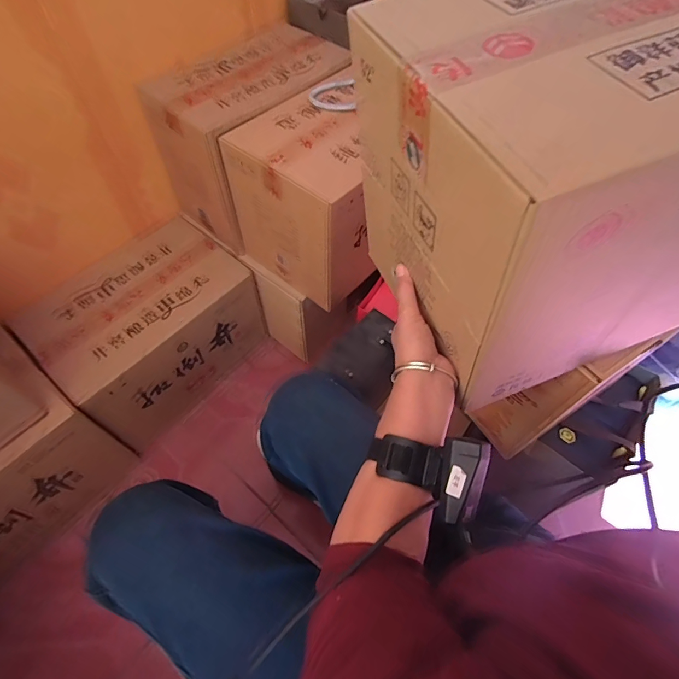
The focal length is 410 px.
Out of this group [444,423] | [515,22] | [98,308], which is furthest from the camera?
[98,308]

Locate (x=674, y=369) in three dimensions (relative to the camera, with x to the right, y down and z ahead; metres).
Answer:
(0.686, 0.061, 0.833)

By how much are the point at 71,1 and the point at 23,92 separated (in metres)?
0.168

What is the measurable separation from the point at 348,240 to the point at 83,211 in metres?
0.571

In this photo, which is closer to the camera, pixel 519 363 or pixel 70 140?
pixel 519 363

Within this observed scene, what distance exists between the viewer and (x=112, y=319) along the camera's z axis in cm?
85.5

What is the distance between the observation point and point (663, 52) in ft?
0.780

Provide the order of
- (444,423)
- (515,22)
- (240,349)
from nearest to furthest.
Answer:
(515,22) → (444,423) → (240,349)

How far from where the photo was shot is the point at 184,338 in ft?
2.845

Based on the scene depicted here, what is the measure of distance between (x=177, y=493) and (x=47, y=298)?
61.5cm

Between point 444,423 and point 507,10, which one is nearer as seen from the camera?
point 507,10

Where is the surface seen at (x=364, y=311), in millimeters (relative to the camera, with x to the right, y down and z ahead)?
(55, -60, 877)

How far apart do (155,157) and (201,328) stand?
0.407m

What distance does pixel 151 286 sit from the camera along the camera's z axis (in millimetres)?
905

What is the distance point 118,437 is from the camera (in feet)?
2.900

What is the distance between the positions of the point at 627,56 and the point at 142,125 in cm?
90.8

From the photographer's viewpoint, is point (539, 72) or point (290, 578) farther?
point (290, 578)

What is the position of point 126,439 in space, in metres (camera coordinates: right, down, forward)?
(-0.475, 0.224, 0.907)

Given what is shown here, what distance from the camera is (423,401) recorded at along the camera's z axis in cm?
36.7

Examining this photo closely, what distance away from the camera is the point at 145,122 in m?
0.866

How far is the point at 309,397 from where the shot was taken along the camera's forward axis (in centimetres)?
52.7

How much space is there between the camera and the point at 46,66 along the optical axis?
701 mm

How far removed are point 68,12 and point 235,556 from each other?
0.878 meters
